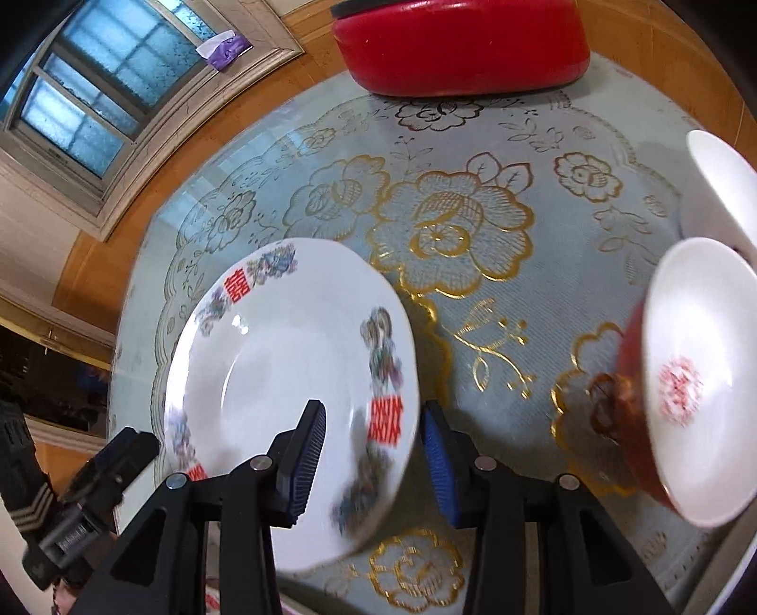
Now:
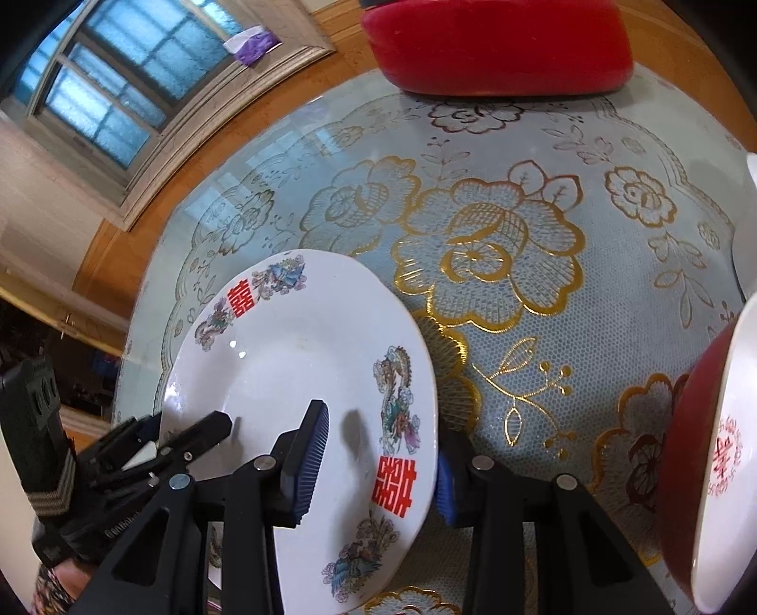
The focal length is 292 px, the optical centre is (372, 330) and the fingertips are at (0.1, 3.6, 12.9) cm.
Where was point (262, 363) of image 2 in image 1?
[260, 340]
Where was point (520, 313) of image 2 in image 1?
[479, 280]
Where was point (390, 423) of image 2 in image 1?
[377, 370]
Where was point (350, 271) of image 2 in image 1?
[336, 252]
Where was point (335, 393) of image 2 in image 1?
[327, 362]
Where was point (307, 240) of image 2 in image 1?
[291, 233]
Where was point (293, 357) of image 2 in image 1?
[288, 333]
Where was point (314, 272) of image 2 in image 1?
[304, 257]
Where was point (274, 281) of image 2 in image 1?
[267, 268]
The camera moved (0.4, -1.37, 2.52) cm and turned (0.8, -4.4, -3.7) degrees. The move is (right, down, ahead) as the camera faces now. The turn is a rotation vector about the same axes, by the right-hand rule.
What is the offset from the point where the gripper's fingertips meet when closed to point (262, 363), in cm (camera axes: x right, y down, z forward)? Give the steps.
Same point in image 1: (260, 340)
Lens distortion: small
Corrected for the turn = (260, 340) rotated by (-0.8, 4.4, 3.7) degrees = (284, 337)
Disparity in y = 337 − 363 = -26 px
Pixels from centre = 337 − 330 = 7 px
Depth = (focal length × move down − pixels from centre × move ahead) / disparity = (292 × (-1.37) − 7 × 2.52) / (-26) = (-400.04 − 17.64) / (-26) = -417.68 / (-26) = 16.1 cm
Right of the camera ≈ -6.4 cm
Down from the camera ≈ 1.9 cm
Offset = (right, down, depth) − fingertips = (-6.4, 1.9, 16.1) − (0.1, 3.6, 12.9) = (-6.5, -1.7, 3.2) cm
Between the fingers? no
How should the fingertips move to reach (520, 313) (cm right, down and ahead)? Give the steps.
Same point in image 1: (479, 280)
Lens distortion: too large to triangulate
Estimated depth ≈ 12.5 cm
Right of the camera ≈ 7.0 cm
Down from the camera ≈ -0.8 cm
Offset = (right, down, depth) − fingertips = (7.0, -0.8, 12.5) − (0.1, 3.6, 12.9) = (6.9, -4.4, -0.4) cm
Between the fingers? no
